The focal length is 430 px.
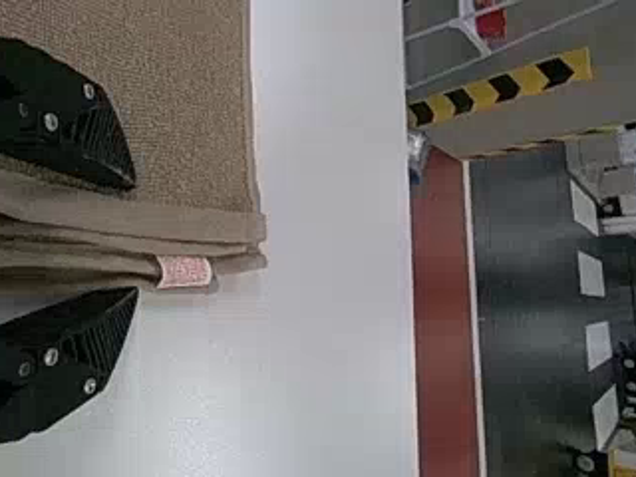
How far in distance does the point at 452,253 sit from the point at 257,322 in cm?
252.6

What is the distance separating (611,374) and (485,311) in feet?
16.656

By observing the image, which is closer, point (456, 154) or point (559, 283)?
point (456, 154)

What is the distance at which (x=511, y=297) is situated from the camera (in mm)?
3452

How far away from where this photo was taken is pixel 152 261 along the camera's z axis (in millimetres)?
203

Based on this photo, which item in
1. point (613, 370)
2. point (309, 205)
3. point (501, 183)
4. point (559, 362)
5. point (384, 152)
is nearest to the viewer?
point (309, 205)

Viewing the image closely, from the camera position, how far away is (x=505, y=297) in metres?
3.339

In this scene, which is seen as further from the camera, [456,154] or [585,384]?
[585,384]

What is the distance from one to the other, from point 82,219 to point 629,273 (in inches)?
459.47

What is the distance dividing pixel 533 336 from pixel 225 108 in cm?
410.1

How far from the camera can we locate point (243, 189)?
0.255 m

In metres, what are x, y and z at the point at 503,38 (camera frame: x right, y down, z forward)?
(0.733, -0.794, 1.763)

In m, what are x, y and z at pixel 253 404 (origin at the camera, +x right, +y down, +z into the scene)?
(-0.038, 0.097, 0.249)

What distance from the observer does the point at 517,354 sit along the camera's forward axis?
11.225 ft

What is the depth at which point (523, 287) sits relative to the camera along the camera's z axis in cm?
372.9

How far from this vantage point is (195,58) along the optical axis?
237 mm

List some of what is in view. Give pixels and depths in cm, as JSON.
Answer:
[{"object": "small label", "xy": [183, 273], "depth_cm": 21.2}]

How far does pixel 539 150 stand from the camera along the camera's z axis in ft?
15.309
